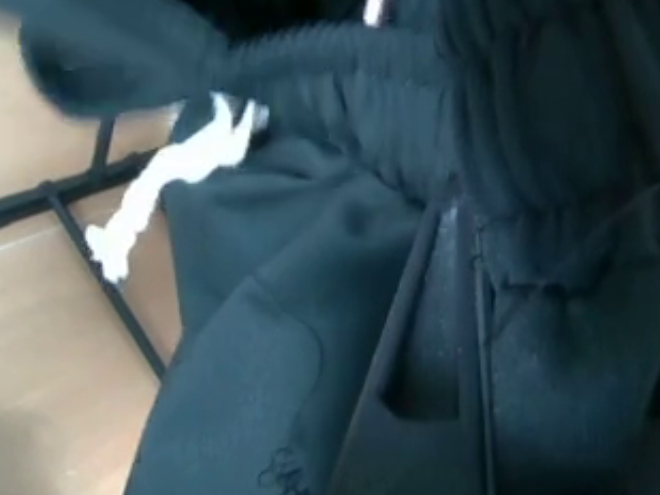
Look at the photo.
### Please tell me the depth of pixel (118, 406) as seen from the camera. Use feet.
~4.0 ft

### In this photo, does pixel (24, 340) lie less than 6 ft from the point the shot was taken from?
yes

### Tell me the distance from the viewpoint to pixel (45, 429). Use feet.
~3.8 ft

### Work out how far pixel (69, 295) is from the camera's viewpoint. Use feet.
~4.2 ft

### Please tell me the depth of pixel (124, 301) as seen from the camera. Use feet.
~4.2 ft

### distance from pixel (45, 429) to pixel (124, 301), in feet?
~0.8 ft

